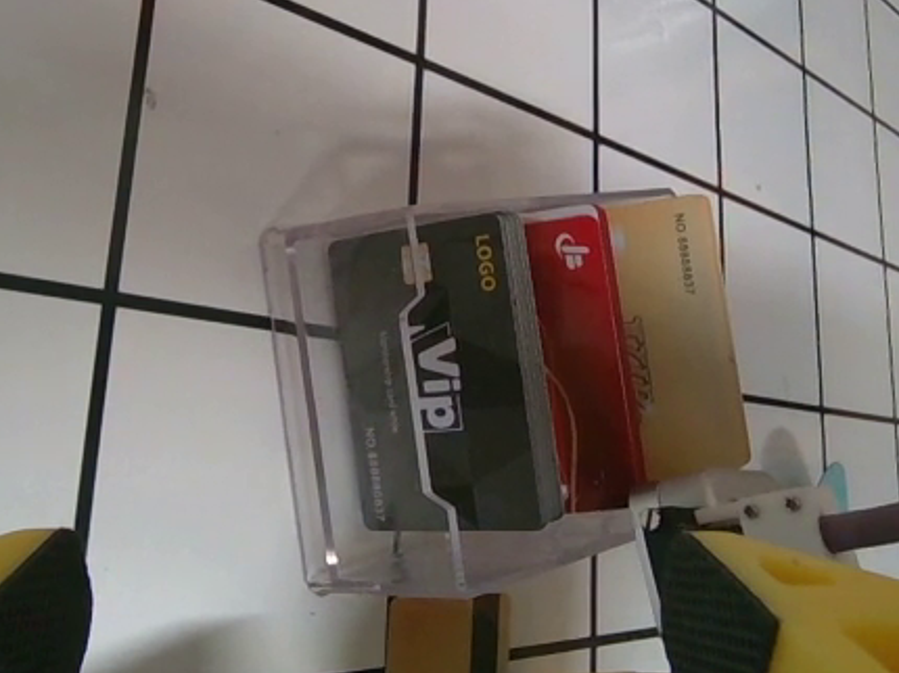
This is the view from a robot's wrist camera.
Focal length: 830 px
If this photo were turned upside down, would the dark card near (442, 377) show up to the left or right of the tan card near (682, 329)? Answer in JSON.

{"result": "right"}

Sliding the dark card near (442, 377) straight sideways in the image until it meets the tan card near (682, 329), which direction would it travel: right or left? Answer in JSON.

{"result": "right"}

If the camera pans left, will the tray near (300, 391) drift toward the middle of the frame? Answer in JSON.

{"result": "yes"}

